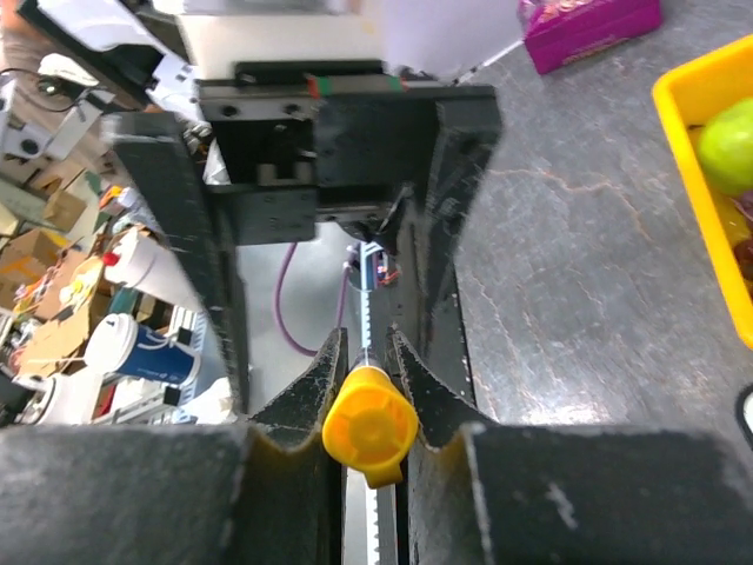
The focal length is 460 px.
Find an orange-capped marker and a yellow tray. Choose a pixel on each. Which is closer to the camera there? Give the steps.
Orange-capped marker: at (370, 430), depth: about 7.4 cm
Yellow tray: at (714, 81), depth: about 36.7 cm
Compare the depths: 7.4 < 36.7
Closer: orange-capped marker
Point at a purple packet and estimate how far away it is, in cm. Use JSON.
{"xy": [562, 30], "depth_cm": 48.7}
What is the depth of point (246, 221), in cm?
18.8
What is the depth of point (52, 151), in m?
0.715
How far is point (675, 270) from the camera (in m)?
0.369
